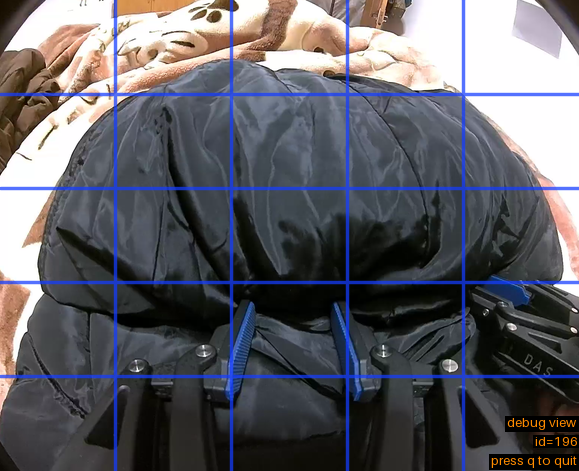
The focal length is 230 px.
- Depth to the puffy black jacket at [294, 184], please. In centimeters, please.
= 9.5
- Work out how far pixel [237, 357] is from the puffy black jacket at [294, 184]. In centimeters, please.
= 7.1
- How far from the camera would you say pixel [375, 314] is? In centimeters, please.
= 10.2
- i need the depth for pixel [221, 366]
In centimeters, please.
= 6.6
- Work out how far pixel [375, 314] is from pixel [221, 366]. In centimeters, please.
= 7.4
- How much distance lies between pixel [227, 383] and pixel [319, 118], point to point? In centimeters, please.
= 12.2
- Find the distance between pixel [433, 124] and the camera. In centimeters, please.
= 11.0
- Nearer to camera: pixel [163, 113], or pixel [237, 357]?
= pixel [237, 357]
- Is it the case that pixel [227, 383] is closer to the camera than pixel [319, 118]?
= Yes
